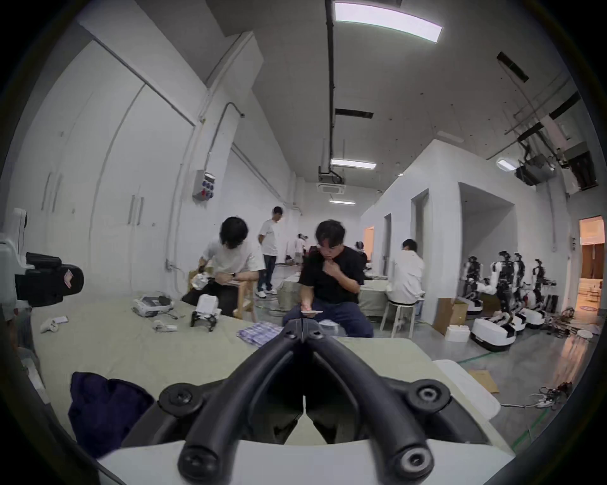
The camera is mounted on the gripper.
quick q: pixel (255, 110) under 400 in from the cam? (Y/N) Y
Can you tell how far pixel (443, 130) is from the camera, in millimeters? Around 4032 mm
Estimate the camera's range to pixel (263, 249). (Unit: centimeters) Around 323.9 cm
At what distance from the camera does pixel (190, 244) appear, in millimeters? Around 2065 mm
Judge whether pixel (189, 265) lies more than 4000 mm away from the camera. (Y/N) N
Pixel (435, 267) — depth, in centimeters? Around 231.8 cm
